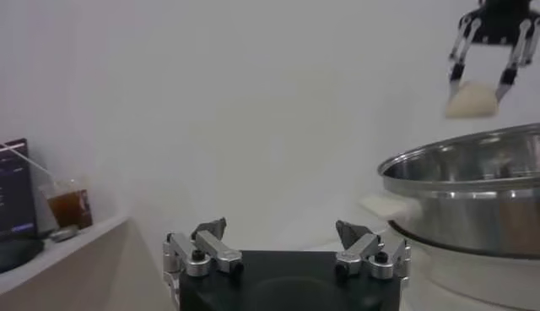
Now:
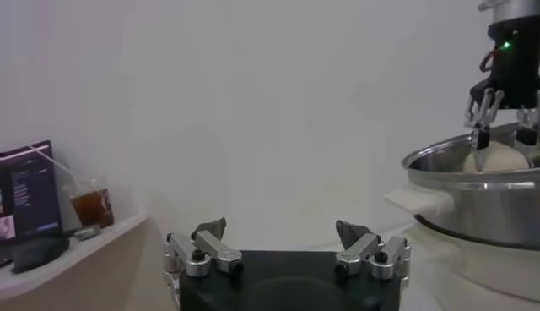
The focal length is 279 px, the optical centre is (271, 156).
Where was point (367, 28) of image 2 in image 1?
[350, 33]
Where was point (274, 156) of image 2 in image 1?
[257, 158]
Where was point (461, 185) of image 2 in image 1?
[430, 193]
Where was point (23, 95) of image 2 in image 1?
out of view
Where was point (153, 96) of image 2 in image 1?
[136, 96]
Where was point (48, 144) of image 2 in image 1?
[24, 143]
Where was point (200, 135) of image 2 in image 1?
[183, 136]
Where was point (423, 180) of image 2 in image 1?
[396, 187]
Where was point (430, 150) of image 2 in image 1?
[405, 157]
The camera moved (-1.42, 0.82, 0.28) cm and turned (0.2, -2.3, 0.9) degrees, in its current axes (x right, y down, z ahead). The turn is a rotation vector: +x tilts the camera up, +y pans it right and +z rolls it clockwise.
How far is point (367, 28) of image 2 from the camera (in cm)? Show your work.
Same point in image 1: (350, 33)
Lens distortion: small
With the camera's turn undone = (350, 33) rotated by (-0.2, 2.3, -0.9) degrees = (360, 31)
Disparity in x = 360 - 367 = -7 px, too small to triangulate
Estimated depth ≈ 66.3 cm
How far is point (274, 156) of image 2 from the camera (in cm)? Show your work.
Same point in image 1: (257, 158)
Lens distortion: small
With the camera's turn undone = (257, 158) rotated by (-0.2, 2.3, -0.9) degrees = (268, 159)
Disparity in x = 268 - 274 = -6 px, too small to triangulate
Estimated depth ≈ 70.7 cm
